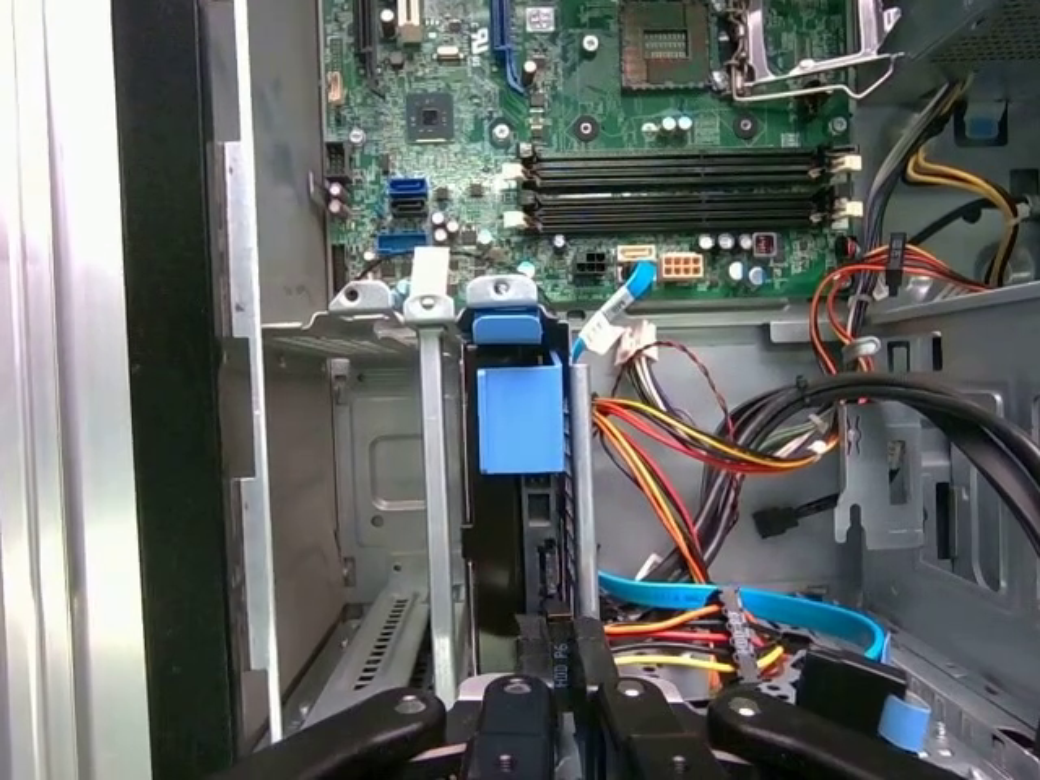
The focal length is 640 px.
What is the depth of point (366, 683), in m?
0.208
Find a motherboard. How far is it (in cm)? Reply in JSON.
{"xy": [564, 142], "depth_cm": 29.9}
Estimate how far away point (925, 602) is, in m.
0.264
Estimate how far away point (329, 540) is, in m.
0.289
